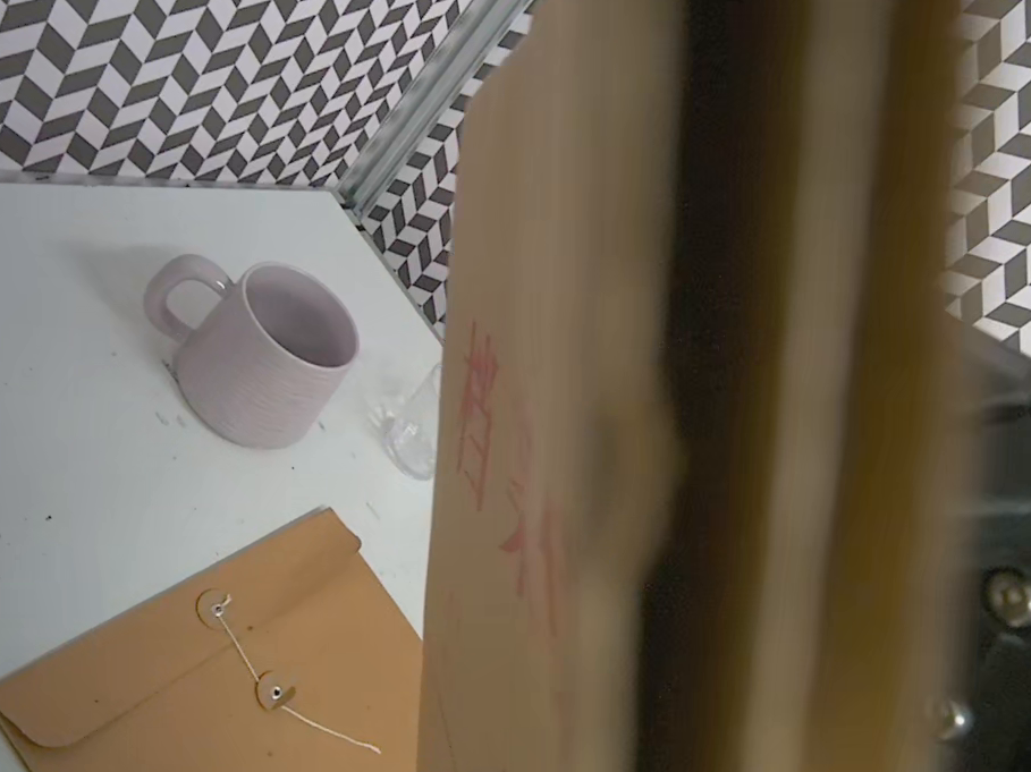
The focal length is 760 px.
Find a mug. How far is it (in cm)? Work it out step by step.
Location: (264, 358)
Endpoints: (193, 410), (288, 267)
Span in the image = √((288 − 193)² + (410 − 267)²) = 172 px
Physical span ≈ 11.6 cm
Depth = focal length × physical span / span in the image = 760 × 11.6 / 172 = 51.3 cm
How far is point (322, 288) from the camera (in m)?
0.562
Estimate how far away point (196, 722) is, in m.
0.416
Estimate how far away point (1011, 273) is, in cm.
63.8
